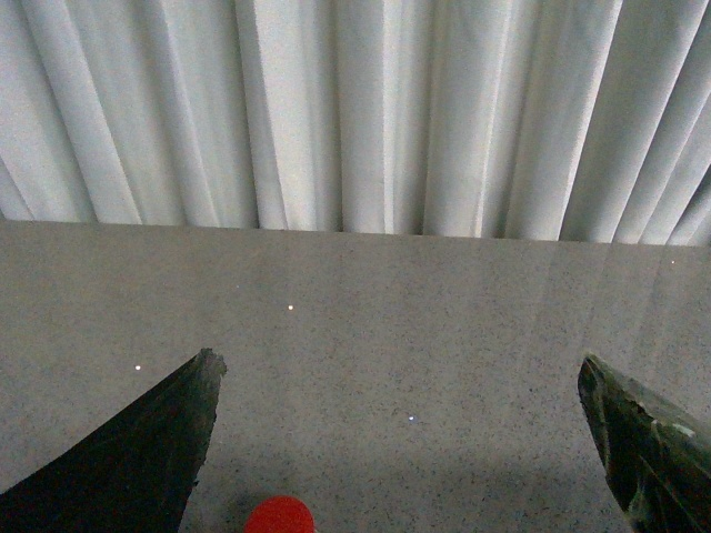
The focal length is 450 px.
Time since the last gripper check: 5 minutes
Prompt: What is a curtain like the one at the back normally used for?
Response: Blocking light or view

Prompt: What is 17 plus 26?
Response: 43

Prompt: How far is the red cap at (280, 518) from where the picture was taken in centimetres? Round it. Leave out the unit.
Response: 24

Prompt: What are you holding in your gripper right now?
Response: Nothing

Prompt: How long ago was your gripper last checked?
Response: 5 minutes ago

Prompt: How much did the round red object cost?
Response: Can't tell from the photo

